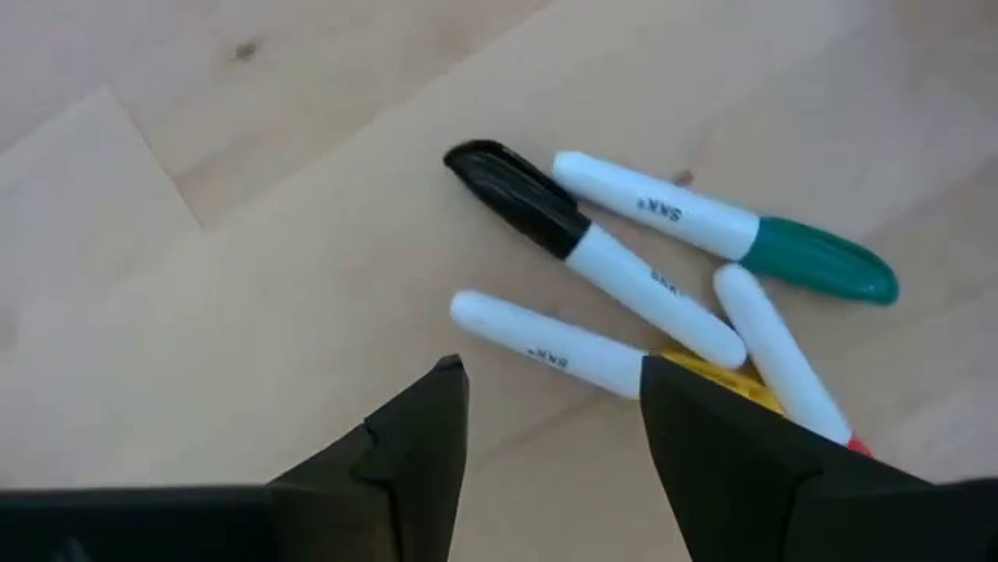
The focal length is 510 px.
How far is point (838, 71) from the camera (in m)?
0.133
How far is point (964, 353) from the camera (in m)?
0.137
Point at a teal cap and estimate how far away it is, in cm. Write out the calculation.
Location: (799, 255)
Endpoints: (753, 240), (897, 284)
Size in pixels = sqrt((897 - 753)^2 + (284 - 240)^2) = 151 px
True size ≈ 4.0 cm
Depth = focal length * true size / size in pixels = 510 * 4.0 / 151 = 13.5 cm
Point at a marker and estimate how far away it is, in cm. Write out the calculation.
Location: (521, 194)
Endpoints: (457, 145), (740, 363)
Size in pixels = sqrt((740 - 457)^2 + (363 - 145)^2) = 357 px
True size ≈ 9.4 cm
Depth = focal length * true size / size in pixels = 510 * 9.4 / 357 = 13.4 cm
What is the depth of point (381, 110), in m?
0.136
